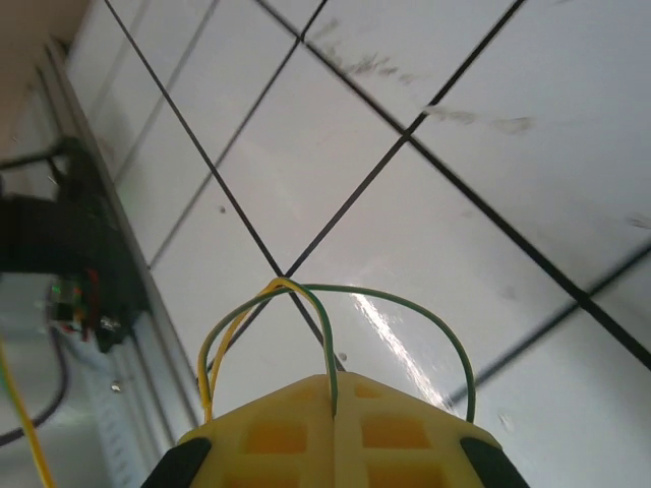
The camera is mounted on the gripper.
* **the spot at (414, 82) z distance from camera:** 7 inches
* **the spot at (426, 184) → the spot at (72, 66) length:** 18 inches
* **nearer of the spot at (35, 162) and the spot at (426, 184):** The spot at (426, 184)
